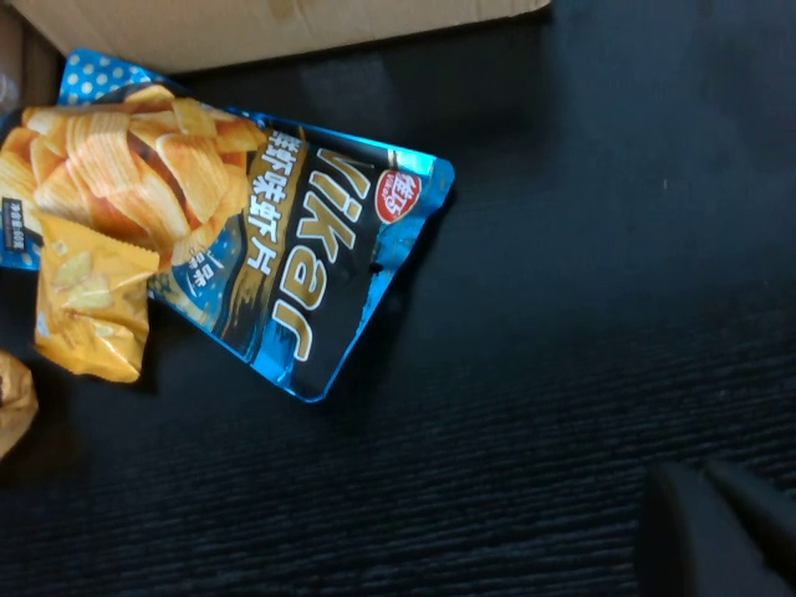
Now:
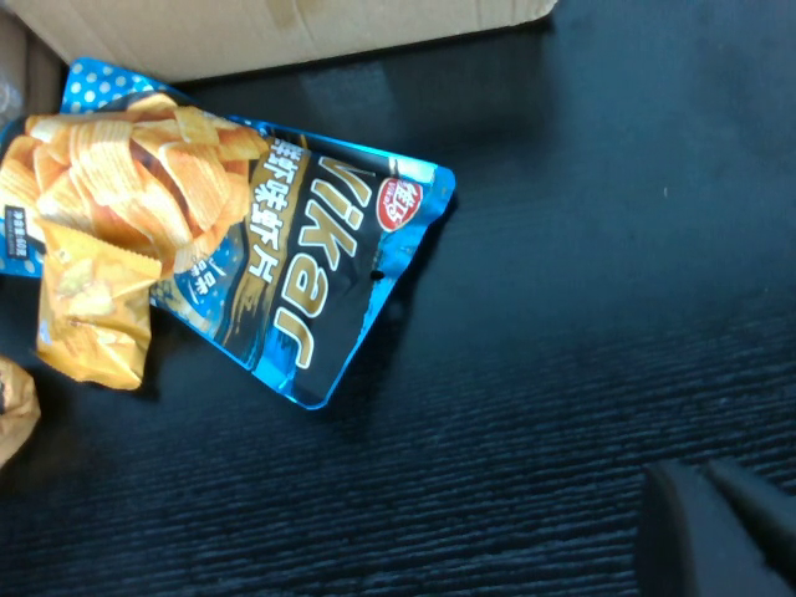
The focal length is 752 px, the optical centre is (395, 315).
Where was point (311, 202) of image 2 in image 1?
[309, 194]
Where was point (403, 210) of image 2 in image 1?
[402, 202]
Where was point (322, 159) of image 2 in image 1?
[320, 151]
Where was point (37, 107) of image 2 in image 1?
[34, 99]
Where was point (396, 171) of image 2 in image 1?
[394, 162]
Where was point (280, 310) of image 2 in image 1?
[278, 302]
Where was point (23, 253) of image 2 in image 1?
[20, 245]
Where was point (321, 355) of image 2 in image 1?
[319, 347]
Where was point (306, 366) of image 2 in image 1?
[304, 359]
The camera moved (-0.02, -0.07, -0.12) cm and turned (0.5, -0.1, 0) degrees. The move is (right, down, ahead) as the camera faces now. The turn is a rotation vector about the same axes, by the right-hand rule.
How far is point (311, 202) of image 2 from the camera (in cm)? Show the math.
In image 1: (309, 194)
Lens distortion: small
Without the rotation = (309, 194) rotated by (-0.5, 0.1, 0) degrees = (310, 201)
Shift in x = 310 − 311 = -1 px, too small to triangulate
Depth by eye ≈ 37.4 cm
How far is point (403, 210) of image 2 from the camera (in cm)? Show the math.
In image 1: (402, 202)
Lens distortion: small
Without the rotation = (402, 202) rotated by (-0.5, 0.1, 0) degrees = (403, 209)
Shift in y = 209 − 210 = -1 px, too small to triangulate
Depth by eye ≈ 39.7 cm
